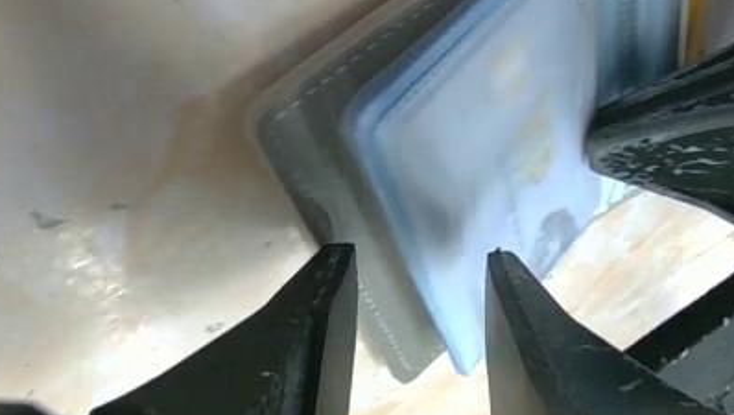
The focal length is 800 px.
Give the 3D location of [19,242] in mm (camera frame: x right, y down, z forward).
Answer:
(-52, 5, 122)

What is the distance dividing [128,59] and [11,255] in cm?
3.6

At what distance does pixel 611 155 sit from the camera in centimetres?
17.0

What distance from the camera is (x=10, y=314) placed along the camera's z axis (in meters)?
0.130

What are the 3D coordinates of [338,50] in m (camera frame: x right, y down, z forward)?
(-0.004, -0.025, 0.127)

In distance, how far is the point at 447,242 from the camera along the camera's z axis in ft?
0.516

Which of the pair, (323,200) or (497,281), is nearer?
(497,281)

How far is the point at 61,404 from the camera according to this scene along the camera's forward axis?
0.150 m

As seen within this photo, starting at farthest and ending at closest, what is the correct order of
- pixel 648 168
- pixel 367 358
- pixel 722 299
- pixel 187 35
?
pixel 722 299 → pixel 367 358 → pixel 648 168 → pixel 187 35

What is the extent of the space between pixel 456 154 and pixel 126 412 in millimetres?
83

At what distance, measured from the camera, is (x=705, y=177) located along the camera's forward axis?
16.3 cm

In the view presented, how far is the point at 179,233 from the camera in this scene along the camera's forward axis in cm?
13.8

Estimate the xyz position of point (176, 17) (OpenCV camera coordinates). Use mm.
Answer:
(-27, -27, 112)

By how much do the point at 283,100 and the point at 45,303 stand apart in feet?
0.166

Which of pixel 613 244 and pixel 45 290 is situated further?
pixel 613 244

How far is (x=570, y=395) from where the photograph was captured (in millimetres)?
79

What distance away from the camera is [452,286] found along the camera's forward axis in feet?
0.550

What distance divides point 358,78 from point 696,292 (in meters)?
0.219

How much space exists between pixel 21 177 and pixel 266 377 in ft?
0.172

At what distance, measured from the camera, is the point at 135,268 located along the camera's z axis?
13.8 centimetres

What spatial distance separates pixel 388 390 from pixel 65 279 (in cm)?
10.4

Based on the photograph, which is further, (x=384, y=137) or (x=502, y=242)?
(x=502, y=242)

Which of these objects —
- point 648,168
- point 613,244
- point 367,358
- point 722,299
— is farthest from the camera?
point 722,299
